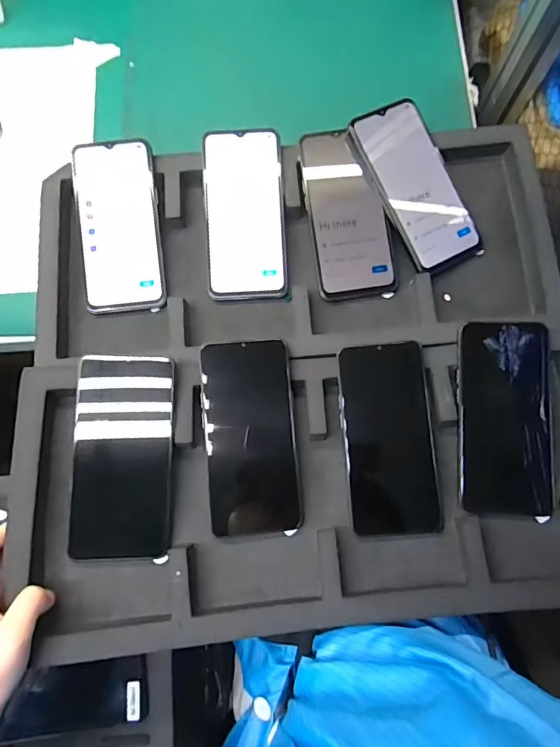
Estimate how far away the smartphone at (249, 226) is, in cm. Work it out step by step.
Edges: (239, 131), (249, 299)
Actual size across the view ~ 16.4 cm
Apparent size = sqrt((249 - 239)**2 + (299 - 131)**2) = 168 px
Focal length ~ 470 px
Depth = focal length * actual size / apparent size = 470 * 16.4 / 168 = 45.9 cm
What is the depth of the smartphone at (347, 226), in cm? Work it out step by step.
Edges: (333, 131), (362, 296)
Actual size across the view ~ 16.3 cm
Apparent size = sqrt((362 - 333)**2 + (296 - 131)**2) = 168 px
Depth = focal length * actual size / apparent size = 470 * 16.3 / 168 = 45.6 cm
